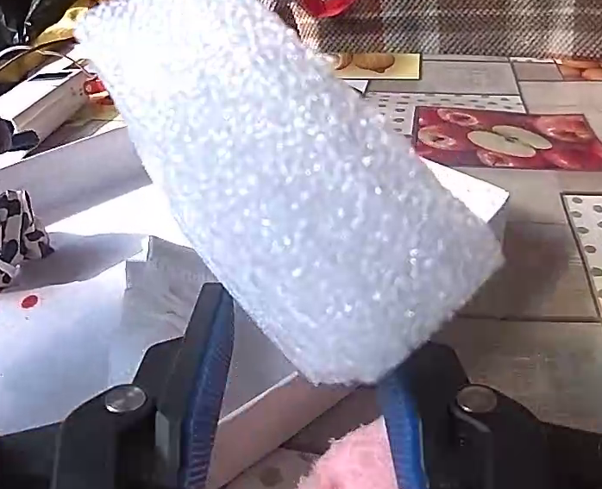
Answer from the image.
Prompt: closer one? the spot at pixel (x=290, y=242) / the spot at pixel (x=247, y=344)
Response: Looks like the spot at pixel (x=290, y=242).

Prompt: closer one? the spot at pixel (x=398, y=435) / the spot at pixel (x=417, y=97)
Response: Looks like the spot at pixel (x=398, y=435).

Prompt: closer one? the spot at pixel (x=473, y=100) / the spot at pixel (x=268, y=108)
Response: Looks like the spot at pixel (x=268, y=108).

